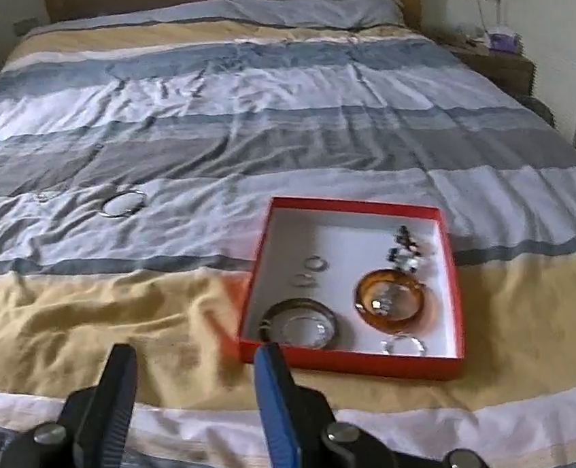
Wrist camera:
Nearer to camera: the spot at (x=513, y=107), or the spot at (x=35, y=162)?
The spot at (x=35, y=162)

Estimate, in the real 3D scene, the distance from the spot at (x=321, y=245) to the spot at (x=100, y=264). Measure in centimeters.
26.2 centimetres

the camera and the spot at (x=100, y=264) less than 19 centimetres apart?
Nope

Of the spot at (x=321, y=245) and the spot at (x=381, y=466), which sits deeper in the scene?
The spot at (x=321, y=245)

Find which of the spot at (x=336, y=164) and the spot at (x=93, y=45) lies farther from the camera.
The spot at (x=93, y=45)

